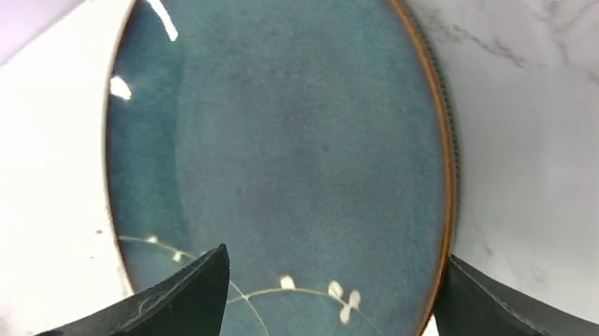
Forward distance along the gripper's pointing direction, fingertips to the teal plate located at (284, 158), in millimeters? Approximately 68 mm
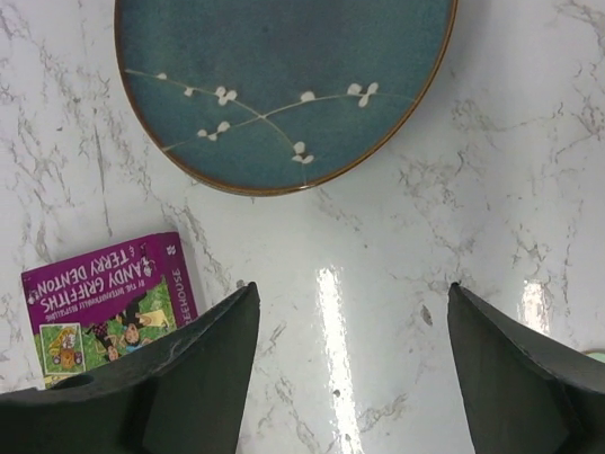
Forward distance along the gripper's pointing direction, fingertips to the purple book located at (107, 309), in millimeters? Approximately 83 mm
